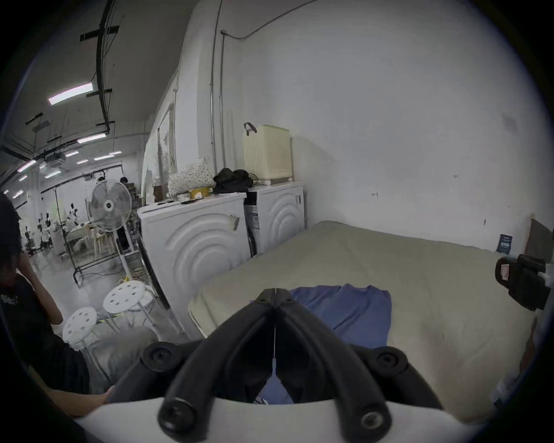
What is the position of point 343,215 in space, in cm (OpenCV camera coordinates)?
(56.8, -5.6, 132.5)

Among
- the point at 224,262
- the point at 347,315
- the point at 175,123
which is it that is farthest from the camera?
the point at 175,123

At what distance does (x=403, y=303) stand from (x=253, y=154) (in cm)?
133.4

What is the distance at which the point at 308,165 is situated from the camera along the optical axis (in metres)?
1.42

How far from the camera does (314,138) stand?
1.30 meters

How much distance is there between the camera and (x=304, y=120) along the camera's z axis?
4.255 feet

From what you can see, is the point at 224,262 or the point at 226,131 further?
the point at 226,131

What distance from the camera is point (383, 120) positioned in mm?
884

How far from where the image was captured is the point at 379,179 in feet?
3.44

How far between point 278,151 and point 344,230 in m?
0.83

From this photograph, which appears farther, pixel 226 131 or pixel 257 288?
pixel 226 131

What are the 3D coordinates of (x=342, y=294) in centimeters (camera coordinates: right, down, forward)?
(23.0, 25.7, 51.7)

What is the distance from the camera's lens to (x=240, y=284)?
647mm

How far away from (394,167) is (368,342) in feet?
3.71

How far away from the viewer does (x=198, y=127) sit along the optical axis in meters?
1.38

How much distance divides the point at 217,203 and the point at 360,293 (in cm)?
73.8

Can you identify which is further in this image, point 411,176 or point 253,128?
point 253,128

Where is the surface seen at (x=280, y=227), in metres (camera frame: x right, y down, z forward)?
(0.022, 0.041, 1.189)

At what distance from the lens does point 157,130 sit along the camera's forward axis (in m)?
2.36

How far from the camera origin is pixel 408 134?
2.612 feet

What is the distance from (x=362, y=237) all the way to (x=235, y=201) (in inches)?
32.77

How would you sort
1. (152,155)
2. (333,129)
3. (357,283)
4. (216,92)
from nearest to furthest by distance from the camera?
1. (357,283)
2. (333,129)
3. (216,92)
4. (152,155)

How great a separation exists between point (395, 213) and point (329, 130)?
850 millimetres
